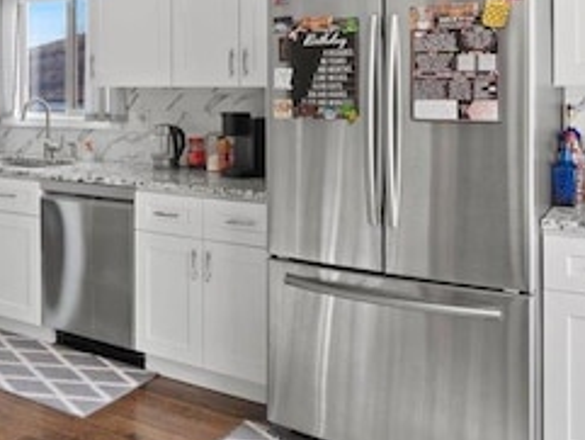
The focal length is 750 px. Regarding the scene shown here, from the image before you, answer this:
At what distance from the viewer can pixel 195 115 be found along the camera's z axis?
13.0 ft

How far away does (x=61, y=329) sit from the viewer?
3.75 metres

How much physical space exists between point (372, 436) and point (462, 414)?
0.33 metres

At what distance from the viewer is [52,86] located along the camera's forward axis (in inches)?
174

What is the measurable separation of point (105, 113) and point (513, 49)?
2455 mm

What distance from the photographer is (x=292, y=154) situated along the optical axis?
284 centimetres

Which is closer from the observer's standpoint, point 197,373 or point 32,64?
point 197,373

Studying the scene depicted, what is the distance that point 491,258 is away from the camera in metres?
2.63

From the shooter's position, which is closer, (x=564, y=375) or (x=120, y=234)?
(x=564, y=375)

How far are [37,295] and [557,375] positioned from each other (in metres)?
2.35

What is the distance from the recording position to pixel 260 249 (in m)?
3.18

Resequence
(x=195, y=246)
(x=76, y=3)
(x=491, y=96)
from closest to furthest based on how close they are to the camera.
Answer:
1. (x=491, y=96)
2. (x=195, y=246)
3. (x=76, y=3)

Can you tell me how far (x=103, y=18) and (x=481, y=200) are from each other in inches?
83.4

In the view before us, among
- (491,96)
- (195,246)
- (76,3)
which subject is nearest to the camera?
(491,96)

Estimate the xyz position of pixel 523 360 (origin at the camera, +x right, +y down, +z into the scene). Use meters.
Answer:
(0.70, 0.42, 2.65)

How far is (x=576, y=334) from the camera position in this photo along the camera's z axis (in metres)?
2.71

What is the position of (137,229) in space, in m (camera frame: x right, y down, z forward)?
(-0.72, 0.04, 3.43)

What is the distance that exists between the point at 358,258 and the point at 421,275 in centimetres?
22

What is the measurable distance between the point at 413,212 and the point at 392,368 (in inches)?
21.4

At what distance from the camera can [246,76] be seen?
11.0 ft

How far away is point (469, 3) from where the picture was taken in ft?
8.23

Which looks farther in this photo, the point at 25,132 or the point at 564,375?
the point at 25,132

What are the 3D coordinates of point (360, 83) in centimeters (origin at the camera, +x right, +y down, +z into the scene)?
(23, -48, 267)
